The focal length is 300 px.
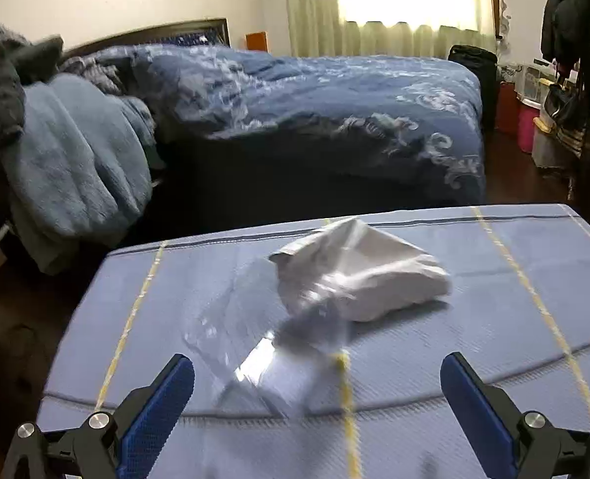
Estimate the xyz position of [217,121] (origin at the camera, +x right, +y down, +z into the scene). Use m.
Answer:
(-0.150, -0.230, 0.539)

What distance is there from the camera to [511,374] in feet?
0.440

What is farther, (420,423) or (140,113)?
(140,113)

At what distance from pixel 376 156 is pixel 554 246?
278 mm

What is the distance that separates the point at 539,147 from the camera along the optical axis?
4.879 feet

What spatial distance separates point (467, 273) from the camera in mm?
208

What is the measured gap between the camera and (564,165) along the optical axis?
4.342 ft

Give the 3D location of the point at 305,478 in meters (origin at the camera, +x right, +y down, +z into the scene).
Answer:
(0.003, 0.112, 0.110)

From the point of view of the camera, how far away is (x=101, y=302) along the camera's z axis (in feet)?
0.740

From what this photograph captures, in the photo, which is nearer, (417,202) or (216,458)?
(216,458)

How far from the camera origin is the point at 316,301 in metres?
0.169

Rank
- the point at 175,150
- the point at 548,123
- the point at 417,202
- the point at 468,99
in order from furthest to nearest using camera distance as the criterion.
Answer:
the point at 548,123 > the point at 175,150 > the point at 468,99 > the point at 417,202

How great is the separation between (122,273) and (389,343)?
24.2 centimetres

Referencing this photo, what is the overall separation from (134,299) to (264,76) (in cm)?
66.0

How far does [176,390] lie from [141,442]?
2.9cm

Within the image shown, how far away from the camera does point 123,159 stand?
49.5 cm

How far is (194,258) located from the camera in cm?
26.1

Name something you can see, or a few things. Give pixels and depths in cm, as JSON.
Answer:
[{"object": "dark blue patterned quilt", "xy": [320, 93], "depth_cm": 50.8}]
